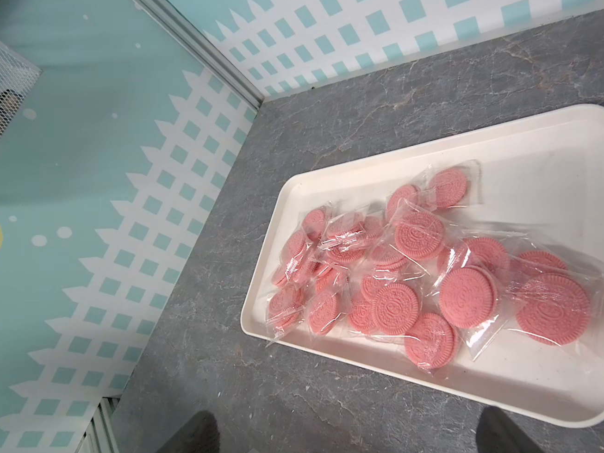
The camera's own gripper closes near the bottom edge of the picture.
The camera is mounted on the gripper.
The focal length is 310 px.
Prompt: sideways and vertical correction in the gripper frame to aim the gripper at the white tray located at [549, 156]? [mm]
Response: The sideways and vertical offset from the gripper's axis to the white tray located at [549, 156] is 179 mm right and 41 mm up.

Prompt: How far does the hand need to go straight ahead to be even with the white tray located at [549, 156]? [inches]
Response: 8.6 in or so.

